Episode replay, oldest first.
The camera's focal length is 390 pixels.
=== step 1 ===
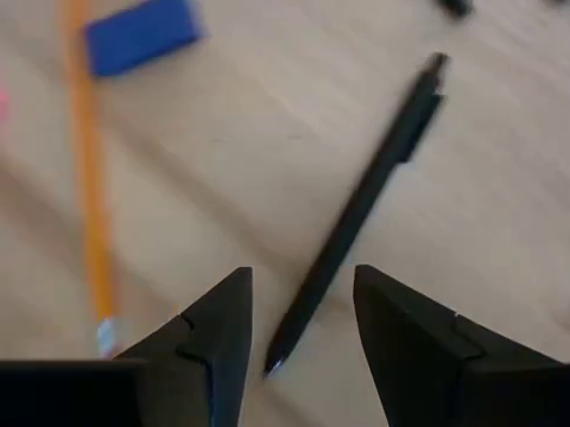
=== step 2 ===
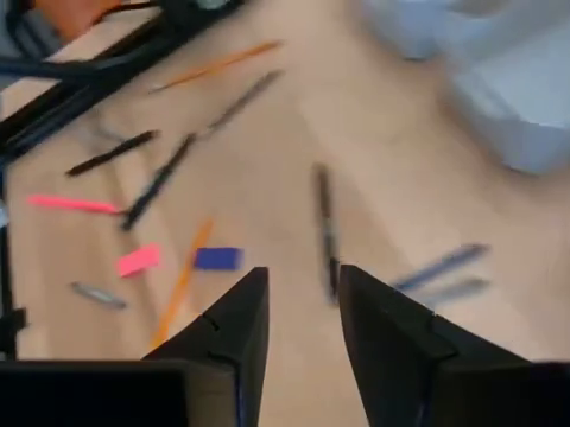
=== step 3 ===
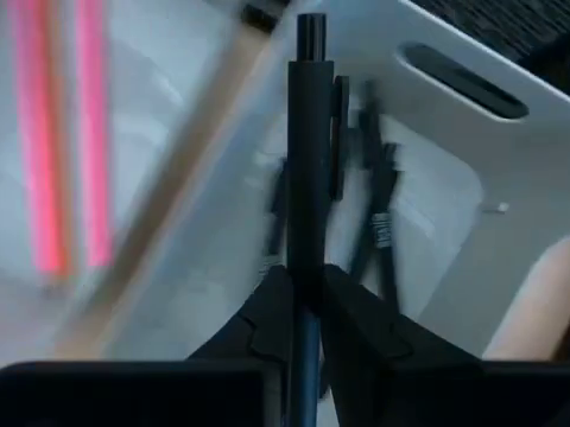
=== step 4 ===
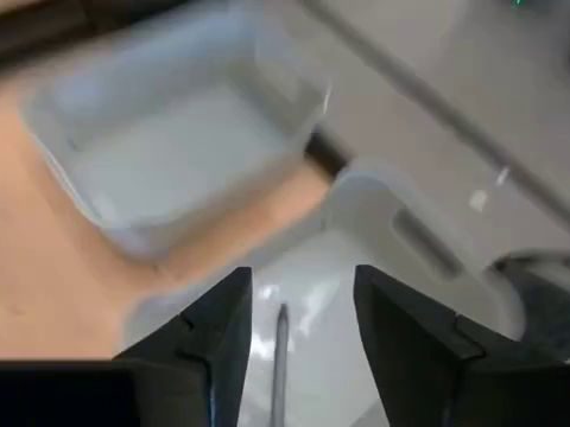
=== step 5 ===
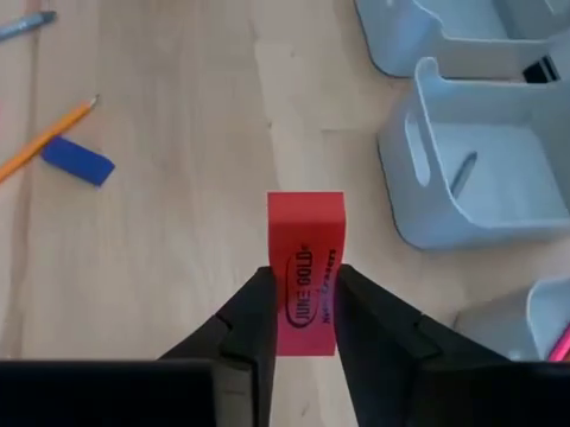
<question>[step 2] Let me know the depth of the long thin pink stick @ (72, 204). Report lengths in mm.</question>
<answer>487 mm</answer>
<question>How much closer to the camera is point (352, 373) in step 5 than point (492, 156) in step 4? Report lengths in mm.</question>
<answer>1457 mm</answer>
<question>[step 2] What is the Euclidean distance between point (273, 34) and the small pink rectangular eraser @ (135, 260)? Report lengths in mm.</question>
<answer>330 mm</answer>
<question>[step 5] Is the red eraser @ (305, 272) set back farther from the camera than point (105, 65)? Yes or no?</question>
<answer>no</answer>
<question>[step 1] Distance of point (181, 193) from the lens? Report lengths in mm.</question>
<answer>163 mm</answer>
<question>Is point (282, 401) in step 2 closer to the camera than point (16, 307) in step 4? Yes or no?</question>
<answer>no</answer>
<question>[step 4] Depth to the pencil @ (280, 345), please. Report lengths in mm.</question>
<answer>277 mm</answer>
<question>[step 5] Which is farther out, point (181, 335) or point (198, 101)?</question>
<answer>point (198, 101)</answer>
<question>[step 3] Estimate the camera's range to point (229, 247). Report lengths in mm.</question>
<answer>205 mm</answer>
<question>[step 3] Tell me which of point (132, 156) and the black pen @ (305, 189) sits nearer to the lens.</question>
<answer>the black pen @ (305, 189)</answer>
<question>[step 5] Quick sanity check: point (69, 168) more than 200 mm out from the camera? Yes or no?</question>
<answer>yes</answer>
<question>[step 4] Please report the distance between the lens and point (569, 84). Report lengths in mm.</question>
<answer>1828 mm</answer>
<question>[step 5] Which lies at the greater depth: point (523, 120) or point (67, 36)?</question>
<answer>point (523, 120)</answer>
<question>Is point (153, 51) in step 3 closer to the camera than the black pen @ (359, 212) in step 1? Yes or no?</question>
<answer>no</answer>
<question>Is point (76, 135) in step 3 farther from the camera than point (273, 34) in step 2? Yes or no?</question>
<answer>no</answer>
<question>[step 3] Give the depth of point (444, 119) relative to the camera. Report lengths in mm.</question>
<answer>186 mm</answer>
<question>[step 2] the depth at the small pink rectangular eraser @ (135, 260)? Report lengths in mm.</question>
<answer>418 mm</answer>
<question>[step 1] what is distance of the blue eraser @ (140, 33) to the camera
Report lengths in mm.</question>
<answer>160 mm</answer>
